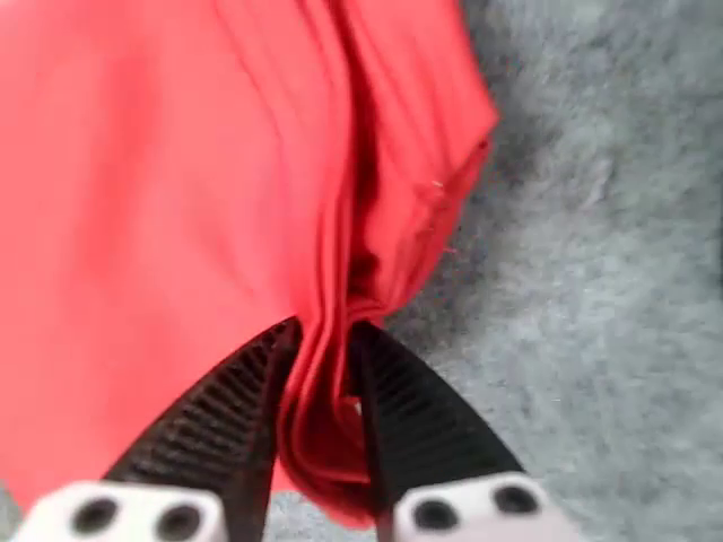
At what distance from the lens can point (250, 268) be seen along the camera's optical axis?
15.3 centimetres

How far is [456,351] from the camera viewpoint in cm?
15.7

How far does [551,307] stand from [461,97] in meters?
0.067

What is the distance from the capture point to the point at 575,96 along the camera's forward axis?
0.422ft

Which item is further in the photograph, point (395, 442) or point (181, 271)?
point (181, 271)

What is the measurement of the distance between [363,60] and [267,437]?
0.086 m

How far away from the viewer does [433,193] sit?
12.3cm

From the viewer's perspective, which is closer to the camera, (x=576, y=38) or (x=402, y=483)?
(x=402, y=483)

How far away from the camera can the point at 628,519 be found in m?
0.171

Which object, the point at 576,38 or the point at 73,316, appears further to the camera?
the point at 73,316

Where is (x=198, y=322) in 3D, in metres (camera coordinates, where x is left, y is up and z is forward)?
(0.050, -0.019, 0.164)

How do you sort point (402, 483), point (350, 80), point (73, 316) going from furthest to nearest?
point (73, 316)
point (350, 80)
point (402, 483)

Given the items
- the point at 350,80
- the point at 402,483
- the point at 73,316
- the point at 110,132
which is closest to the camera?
the point at 402,483

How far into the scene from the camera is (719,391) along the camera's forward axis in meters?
0.151

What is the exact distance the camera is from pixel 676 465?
0.528 feet

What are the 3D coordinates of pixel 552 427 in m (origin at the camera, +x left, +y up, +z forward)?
(-0.062, -0.051, 0.162)

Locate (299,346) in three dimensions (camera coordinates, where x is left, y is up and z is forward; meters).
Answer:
(0.013, -0.020, 0.125)

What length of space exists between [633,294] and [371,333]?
76 mm

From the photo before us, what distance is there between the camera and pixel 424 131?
12.2cm

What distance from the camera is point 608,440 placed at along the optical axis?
0.161 m

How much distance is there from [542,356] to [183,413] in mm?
105

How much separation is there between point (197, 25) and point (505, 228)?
9.8 centimetres

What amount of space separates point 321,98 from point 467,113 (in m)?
0.035
